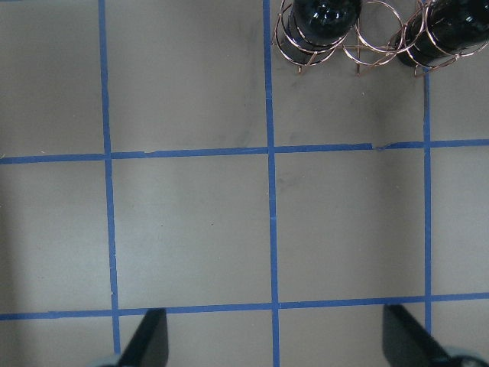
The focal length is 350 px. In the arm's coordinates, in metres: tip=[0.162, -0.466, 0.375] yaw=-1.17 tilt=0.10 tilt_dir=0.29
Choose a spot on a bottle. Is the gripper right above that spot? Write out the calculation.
Bottle: pixel (457, 23)
Where the gripper would land: (252, 223)
Gap right in the image ~ 0.220 m
Gap up in the image ~ 0.228 m
Image right, in the arm's axes = (cos(yaw), sin(yaw)) = (cos(-1.17), sin(-1.17)) = (0.390, -0.921)
Image up, in the arm's axes = (-sin(yaw), cos(yaw)) = (0.921, 0.390)
Move = gap right * image right + gap up * image up = 0.220 * (0.390, -0.921) + 0.228 * (0.921, 0.390) = (0.296, -0.114) m
Goal = tip + move = (0.162, -0.466) + (0.296, -0.114) = (0.458, -0.580) m
Length of the move = sqrt(0.296**2 + (-0.114)**2) = 0.317 m
Lined up (within 0.02 m)? 0.317 >= 0.02, so no
